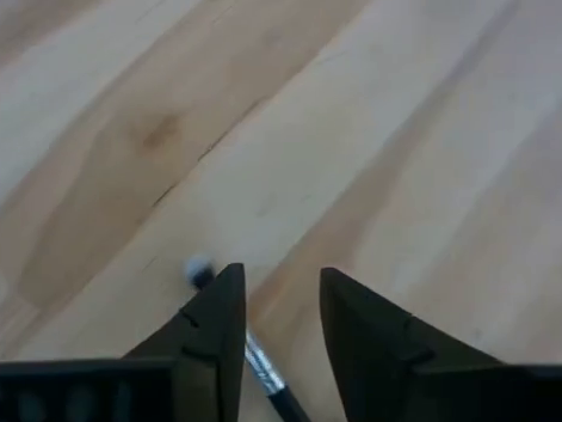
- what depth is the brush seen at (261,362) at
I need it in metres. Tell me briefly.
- The depth of the brush seen at (261,362) is 0.135 m.
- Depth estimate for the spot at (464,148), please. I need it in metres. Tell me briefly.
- The spot at (464,148) sits 0.169 m from the camera.
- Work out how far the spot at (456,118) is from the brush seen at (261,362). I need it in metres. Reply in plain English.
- Straight-line distance, the spot at (456,118) to the brush seen at (261,362): 0.127 m.
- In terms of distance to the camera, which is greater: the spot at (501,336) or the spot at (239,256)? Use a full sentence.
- Ranking the spot at (501,336) and the spot at (239,256) by depth, the farther comes out as the spot at (501,336).
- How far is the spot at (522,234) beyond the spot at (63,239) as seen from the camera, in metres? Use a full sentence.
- The extra depth of the spot at (522,234) over the spot at (63,239) is 0.054 m.
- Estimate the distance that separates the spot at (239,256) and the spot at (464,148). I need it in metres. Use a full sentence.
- The 3D distance between the spot at (239,256) and the spot at (464,148) comes to 0.107 m.
